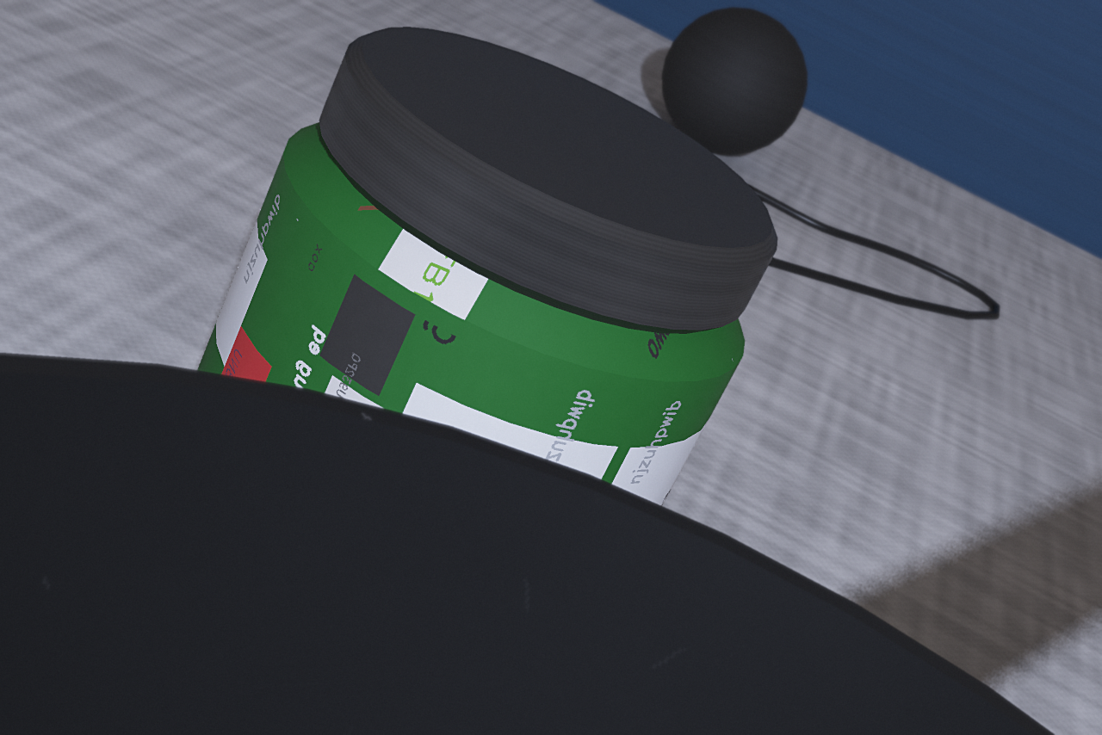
- What's the straight distance from the ball at (734, 80) over to the spot at pixel (288, 463) in cm? Number only.
= 51.3
- What is the distance between the camera and the spot at pixel (591, 593) in cm? Number only.
= 17.4
- which one closer to camera, the spot at pixel (125, 550) or the ball at (734, 80)?
= spot at pixel (125, 550)
- For this image, determine the depth of the spot at pixel (36, 575). (in cm) Number only.
= 15.7
- Looking at this photo, what's the depth of the spot at pixel (157, 718) in cm? Number only.
= 17.3
